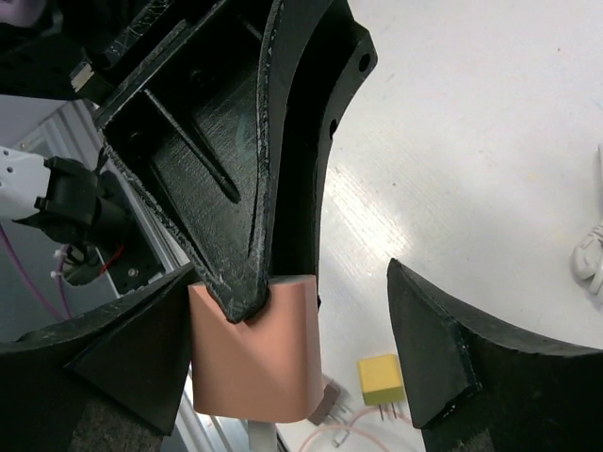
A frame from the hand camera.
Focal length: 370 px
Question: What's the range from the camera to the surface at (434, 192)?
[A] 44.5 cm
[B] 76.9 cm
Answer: [A]

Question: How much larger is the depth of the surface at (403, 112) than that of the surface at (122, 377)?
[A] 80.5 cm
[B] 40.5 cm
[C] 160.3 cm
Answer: [B]

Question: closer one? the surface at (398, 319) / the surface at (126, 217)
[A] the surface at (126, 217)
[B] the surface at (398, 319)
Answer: [B]

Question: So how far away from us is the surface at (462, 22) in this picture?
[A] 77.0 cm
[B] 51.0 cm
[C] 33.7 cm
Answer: [B]

